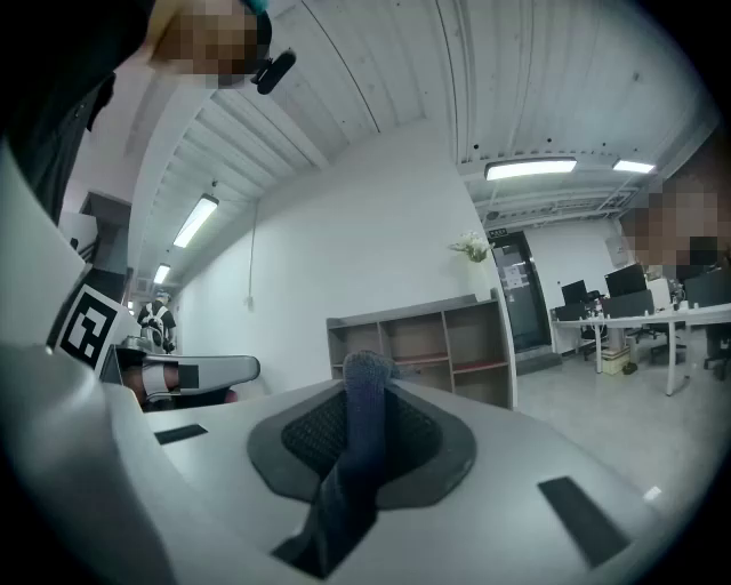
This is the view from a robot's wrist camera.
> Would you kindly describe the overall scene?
This is a wide, fisheye view of an indoor office with white walls and a ribbed ceiling. A low shelving unit with open compartments stands near the middle, and desks with monitors are on the right beyond a dark door. Part of the gripper fills the foreground, with a dark fabric-like item at its centre, and a person is visible in the background on the left.
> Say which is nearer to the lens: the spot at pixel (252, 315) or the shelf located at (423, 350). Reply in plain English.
Should be the shelf located at (423, 350).
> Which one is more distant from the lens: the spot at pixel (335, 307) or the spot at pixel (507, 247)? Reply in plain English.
Probably the spot at pixel (507, 247).
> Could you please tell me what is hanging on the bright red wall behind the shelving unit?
The wall is white, not red.
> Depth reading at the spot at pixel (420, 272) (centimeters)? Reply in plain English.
Approximately 88.9 centimeters.
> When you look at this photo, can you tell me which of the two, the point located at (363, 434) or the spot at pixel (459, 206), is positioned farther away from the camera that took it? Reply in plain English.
Looks like the spot at pixel (459, 206).
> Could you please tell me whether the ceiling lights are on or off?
They are on.
